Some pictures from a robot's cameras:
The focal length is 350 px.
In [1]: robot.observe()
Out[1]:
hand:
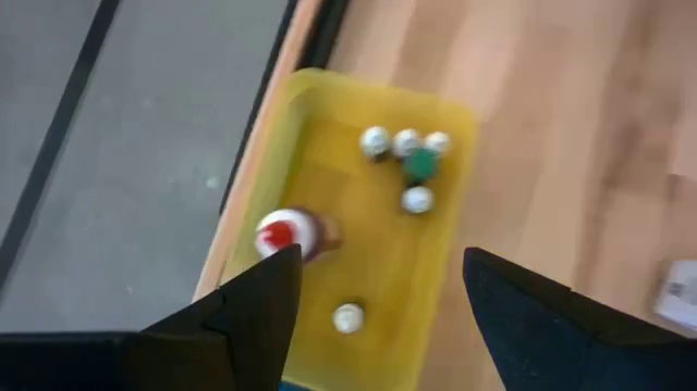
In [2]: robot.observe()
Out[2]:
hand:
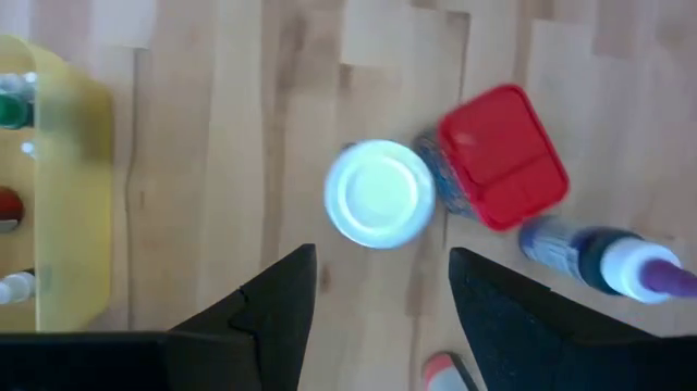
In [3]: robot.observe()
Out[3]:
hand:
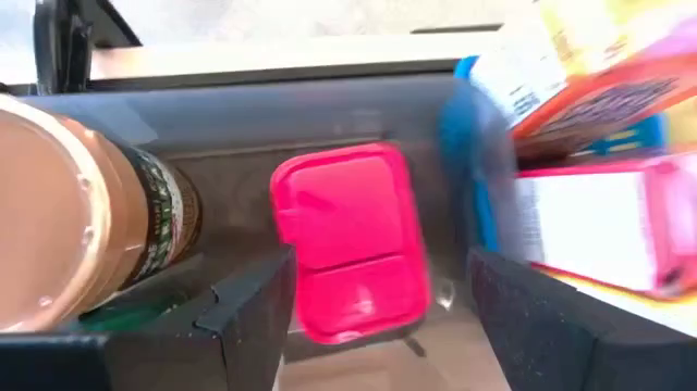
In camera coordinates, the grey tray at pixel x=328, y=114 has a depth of 0.20 metres.
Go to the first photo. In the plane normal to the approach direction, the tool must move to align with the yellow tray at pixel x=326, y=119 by 0.03 metres left and 0.02 metres up.
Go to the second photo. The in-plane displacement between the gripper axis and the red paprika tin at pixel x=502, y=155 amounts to 0.06 metres right and 0.02 metres up.
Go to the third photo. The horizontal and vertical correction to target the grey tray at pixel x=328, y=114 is 0.02 metres left and 0.03 metres up.
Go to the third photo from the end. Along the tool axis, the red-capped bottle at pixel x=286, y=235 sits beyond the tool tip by 0.06 metres.
